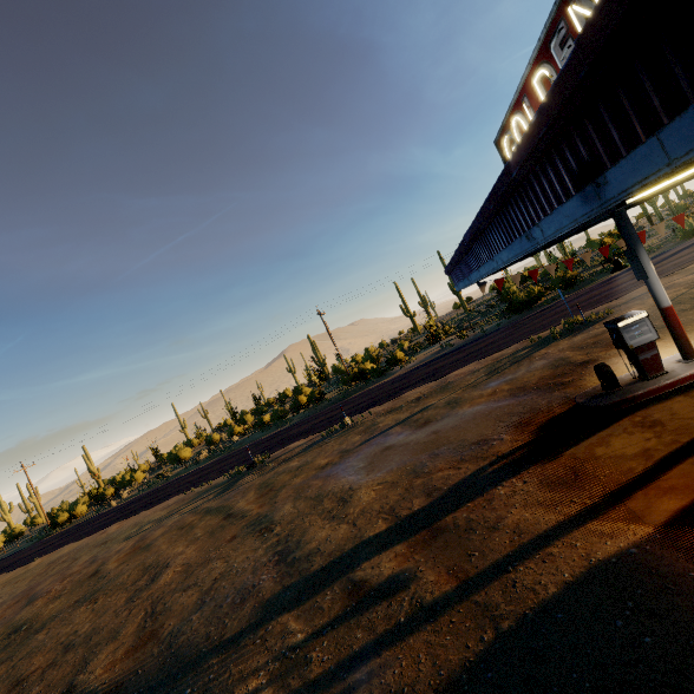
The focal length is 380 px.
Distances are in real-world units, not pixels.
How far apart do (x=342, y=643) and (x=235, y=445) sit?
107 feet

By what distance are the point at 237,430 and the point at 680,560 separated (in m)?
45.1

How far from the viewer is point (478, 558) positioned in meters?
6.08

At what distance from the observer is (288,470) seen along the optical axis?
1738 cm

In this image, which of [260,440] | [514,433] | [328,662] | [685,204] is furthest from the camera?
[685,204]

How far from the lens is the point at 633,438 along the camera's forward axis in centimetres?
726

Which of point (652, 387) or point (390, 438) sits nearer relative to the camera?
point (652, 387)

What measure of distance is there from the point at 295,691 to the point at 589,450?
6561 mm

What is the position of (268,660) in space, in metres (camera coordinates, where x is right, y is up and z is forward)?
(-1.26, -5.02, 6.14)

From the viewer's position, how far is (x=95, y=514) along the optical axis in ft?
129

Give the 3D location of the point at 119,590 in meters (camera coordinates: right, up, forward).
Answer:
(-7.70, -8.26, 12.93)

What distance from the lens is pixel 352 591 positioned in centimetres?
678

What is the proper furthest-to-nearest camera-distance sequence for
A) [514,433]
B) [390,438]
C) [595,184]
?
1. [390,438]
2. [514,433]
3. [595,184]

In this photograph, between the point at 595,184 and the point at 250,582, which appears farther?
the point at 250,582

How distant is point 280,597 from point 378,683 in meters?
3.49

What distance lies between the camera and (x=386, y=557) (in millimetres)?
7239

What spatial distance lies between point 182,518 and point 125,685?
11602 mm

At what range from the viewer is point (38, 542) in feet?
127

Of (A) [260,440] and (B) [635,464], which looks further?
(A) [260,440]

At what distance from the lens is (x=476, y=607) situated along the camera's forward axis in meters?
5.21

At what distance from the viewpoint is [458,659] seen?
4607 mm

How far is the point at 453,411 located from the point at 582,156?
1246 centimetres

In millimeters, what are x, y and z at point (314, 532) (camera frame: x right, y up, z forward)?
(-840, -4790, 9823)
